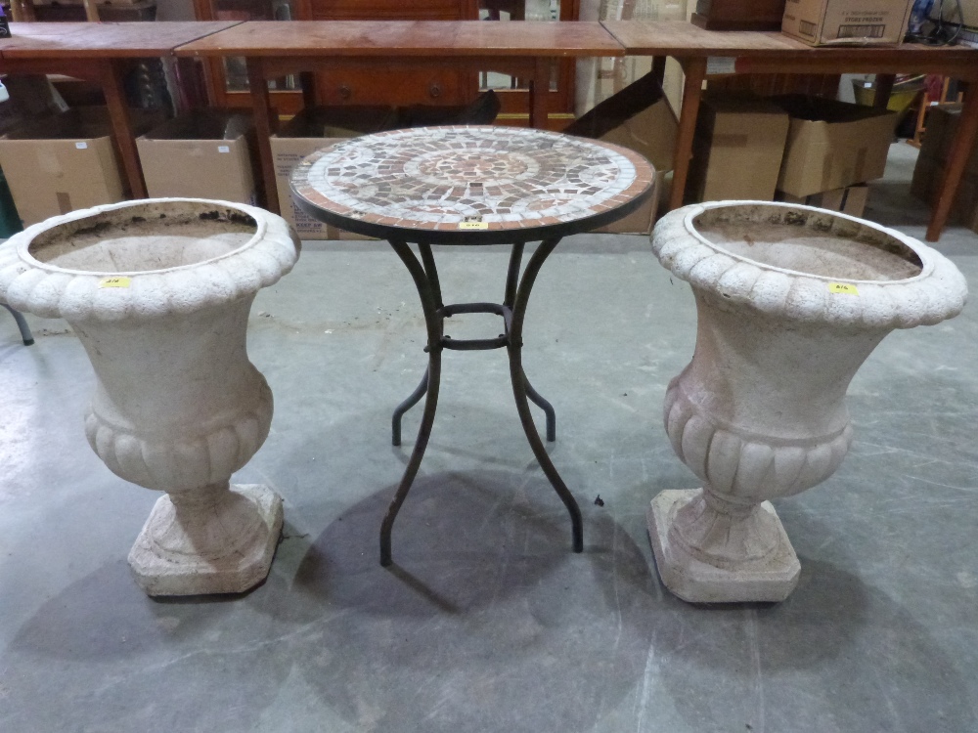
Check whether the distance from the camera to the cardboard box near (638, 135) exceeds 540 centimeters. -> no
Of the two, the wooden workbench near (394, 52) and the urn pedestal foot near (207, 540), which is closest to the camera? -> the urn pedestal foot
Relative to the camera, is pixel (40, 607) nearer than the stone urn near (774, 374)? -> no
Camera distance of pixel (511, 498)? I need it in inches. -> 74.2 inches
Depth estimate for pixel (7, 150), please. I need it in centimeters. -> 282.5 centimeters
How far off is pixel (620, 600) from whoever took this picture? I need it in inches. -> 65.2 inches
